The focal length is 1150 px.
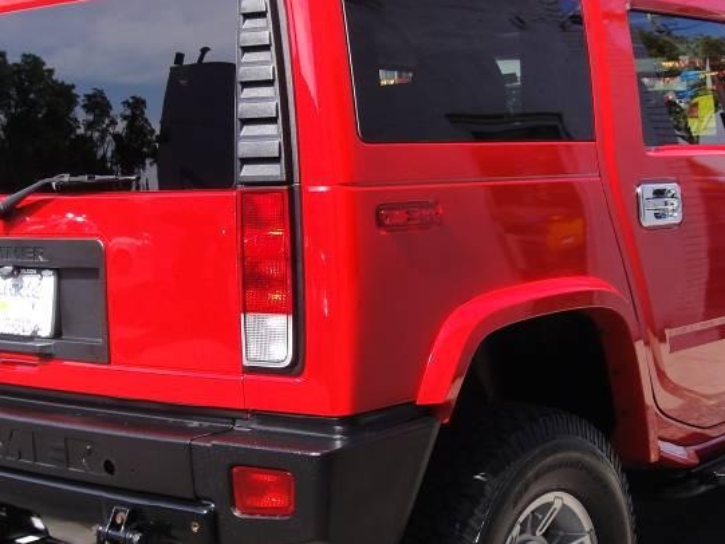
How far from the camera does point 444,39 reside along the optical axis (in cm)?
274

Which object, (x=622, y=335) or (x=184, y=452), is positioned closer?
(x=184, y=452)

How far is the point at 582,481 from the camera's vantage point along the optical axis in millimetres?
2973

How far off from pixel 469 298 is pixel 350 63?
0.61m

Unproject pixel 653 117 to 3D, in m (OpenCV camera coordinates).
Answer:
(0.86, -0.46, 3.41)

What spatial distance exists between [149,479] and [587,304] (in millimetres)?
1190

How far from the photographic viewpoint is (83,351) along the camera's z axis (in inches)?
110

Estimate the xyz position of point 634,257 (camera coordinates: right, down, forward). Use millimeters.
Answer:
(754, -39, 3192)

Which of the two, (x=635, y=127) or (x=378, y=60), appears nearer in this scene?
(x=378, y=60)

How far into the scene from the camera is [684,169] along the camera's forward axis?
3438 mm

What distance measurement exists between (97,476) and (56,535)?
1.02 feet

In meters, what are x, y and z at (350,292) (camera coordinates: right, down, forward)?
(-0.03, 0.04, 2.42)

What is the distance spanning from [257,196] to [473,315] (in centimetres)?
57

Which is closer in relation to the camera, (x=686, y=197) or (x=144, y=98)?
(x=144, y=98)

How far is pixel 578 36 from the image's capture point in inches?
125

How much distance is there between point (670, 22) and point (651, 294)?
0.91 m

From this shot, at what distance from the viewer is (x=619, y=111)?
323 cm

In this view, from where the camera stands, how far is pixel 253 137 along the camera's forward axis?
247 centimetres

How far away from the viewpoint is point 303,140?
243cm

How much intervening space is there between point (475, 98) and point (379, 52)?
329 millimetres

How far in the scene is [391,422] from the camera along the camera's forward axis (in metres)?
2.50
